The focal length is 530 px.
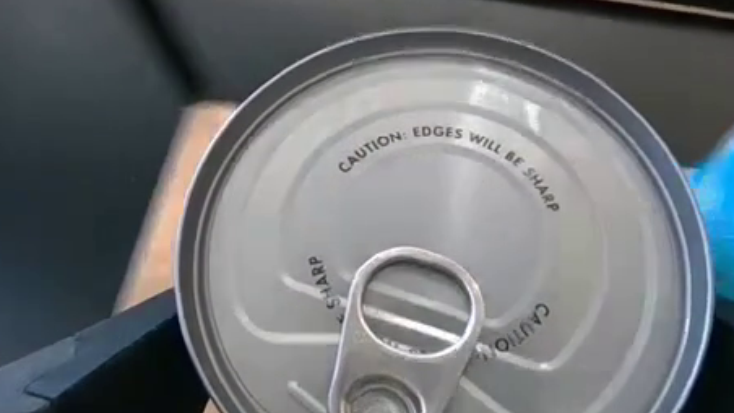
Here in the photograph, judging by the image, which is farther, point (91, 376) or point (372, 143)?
point (372, 143)

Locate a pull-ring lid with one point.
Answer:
(445, 243)

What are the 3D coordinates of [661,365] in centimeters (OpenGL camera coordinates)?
(4.3, -2.3, -7.5)

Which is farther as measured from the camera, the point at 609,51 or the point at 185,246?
the point at 609,51

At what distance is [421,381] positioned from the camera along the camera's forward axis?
0.074 meters

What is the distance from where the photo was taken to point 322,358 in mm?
78

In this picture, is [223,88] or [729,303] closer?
[729,303]

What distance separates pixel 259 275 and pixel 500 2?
0.673 ft

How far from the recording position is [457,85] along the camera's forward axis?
0.092m

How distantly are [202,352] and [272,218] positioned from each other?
23 mm

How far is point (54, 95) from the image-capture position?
233 mm

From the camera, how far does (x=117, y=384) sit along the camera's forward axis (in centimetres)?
7.0

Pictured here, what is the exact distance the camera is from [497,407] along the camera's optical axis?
0.075m

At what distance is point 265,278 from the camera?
8.3 cm

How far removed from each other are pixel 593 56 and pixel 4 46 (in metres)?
0.268

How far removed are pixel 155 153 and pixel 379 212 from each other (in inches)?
6.42

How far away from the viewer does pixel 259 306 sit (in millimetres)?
82

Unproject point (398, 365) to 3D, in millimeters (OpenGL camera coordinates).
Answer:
(5, -22, -75)
